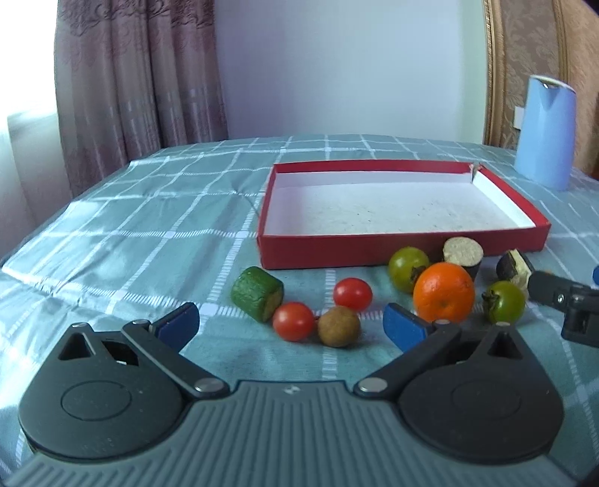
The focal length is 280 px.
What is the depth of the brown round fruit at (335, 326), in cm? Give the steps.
Actual span ≈ 2.6 cm
Endpoints: (317, 326), (360, 326)
Span in pixels = 360 - 317 = 43 px
Distance = focal length · actual span / span in pixels = 280 · 2.6 / 43 = 16.9 cm
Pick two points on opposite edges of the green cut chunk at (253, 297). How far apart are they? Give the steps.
Actual span ≈ 3.1 cm
Endpoints: (244, 311), (270, 275)
Span in pixels = √((270 - 244)² + (311 - 275)²) = 44 px
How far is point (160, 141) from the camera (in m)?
0.99
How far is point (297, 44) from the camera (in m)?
1.02
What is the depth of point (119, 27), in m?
0.59
